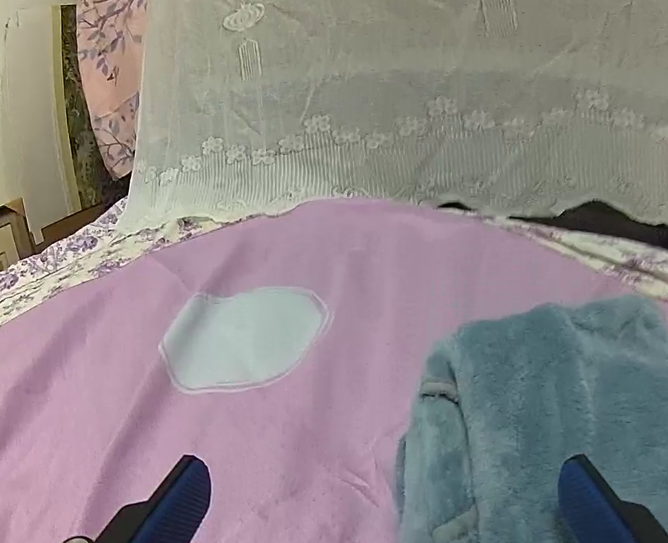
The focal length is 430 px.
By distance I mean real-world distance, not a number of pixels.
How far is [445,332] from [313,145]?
49.0 centimetres

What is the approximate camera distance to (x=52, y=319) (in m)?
0.415

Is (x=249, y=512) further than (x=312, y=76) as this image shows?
No

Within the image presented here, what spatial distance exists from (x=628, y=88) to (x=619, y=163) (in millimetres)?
117

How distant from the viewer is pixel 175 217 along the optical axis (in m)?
0.756

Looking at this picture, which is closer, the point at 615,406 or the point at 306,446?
the point at 615,406

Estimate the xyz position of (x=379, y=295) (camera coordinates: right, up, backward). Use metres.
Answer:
(0.042, -0.023, -0.392)

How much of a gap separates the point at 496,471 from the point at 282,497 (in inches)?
4.65

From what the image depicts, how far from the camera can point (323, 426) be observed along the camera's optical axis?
23.7 cm

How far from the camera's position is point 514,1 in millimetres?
493

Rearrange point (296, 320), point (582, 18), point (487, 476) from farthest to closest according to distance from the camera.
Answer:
point (582, 18) > point (296, 320) > point (487, 476)

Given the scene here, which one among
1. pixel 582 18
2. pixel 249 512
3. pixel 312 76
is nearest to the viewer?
pixel 249 512

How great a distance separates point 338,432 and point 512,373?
121 mm

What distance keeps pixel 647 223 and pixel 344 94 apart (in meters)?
0.514

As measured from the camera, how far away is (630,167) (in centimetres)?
49.1

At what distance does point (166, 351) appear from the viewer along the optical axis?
32.4cm

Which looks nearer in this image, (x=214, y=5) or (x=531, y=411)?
(x=531, y=411)

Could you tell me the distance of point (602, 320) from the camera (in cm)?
17.6

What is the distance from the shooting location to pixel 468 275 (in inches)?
16.05

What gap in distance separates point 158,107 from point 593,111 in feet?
2.644

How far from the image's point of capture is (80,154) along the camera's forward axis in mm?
1299

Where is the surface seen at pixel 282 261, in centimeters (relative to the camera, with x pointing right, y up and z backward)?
(-5.9, 1.2, -49.4)

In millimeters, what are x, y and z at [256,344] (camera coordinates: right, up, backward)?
(-63, -57, -334)
